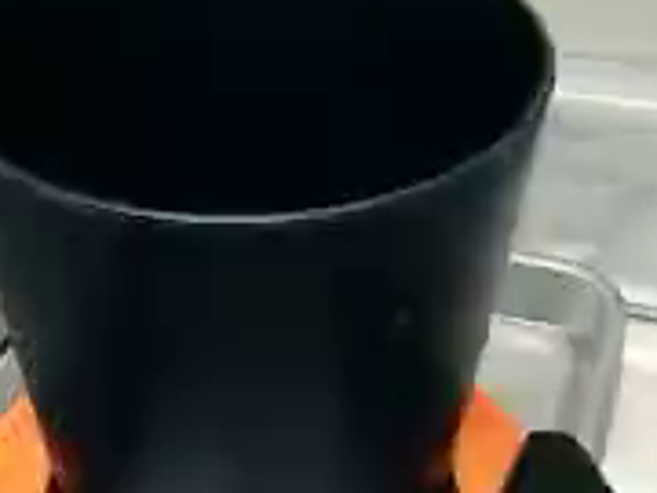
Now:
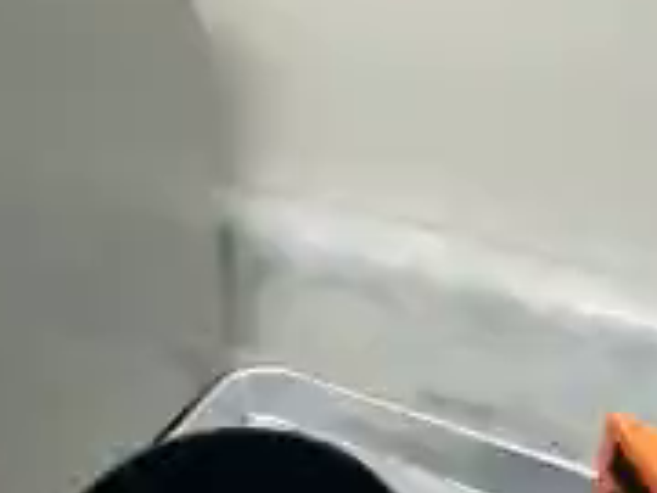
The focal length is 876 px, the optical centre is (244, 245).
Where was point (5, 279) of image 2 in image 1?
out of view
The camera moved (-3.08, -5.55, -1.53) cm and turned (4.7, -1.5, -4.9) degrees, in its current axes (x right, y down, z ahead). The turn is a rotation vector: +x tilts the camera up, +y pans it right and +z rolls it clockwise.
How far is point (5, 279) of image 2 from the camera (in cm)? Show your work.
Same point in image 1: out of view, so can't triangulate
Estimated depth: about 31.1 cm
